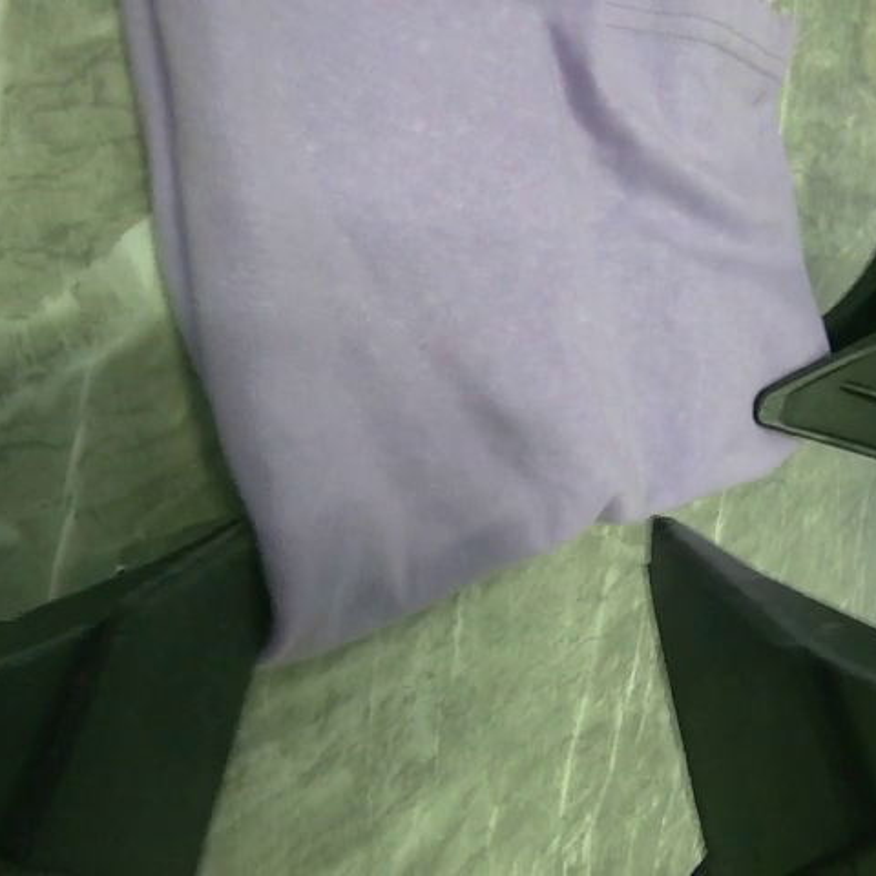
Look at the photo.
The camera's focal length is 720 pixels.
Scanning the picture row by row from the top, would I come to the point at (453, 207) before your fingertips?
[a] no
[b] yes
[b]
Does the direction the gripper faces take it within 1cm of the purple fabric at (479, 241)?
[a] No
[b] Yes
[a]
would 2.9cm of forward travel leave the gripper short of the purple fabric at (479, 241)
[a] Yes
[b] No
[a]
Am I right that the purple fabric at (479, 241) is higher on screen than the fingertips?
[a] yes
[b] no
[a]
